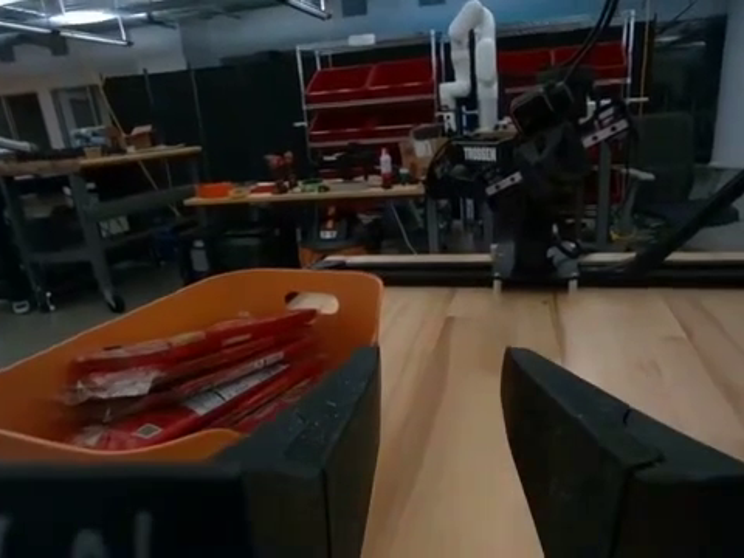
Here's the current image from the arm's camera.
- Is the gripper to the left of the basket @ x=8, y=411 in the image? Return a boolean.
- false
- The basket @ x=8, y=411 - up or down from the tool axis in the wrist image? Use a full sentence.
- For pointing at the basket @ x=8, y=411, the required shift in the wrist image is down.
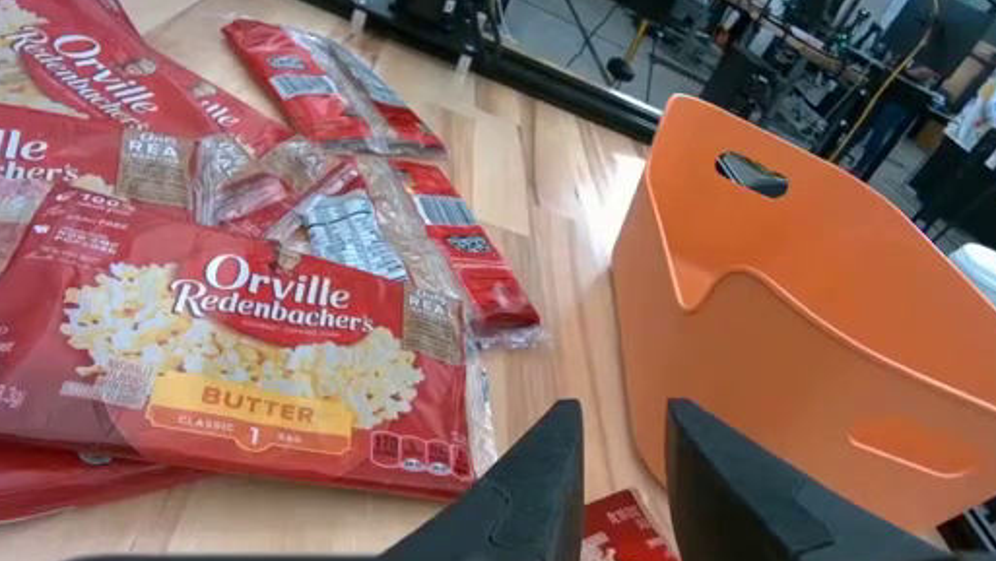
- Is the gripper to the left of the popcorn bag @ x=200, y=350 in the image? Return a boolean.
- false
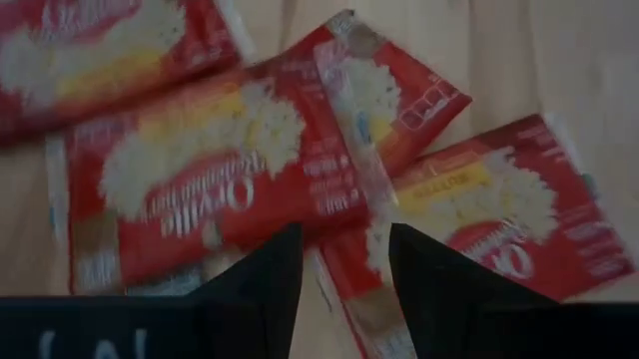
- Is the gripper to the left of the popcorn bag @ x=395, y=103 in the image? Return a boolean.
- true
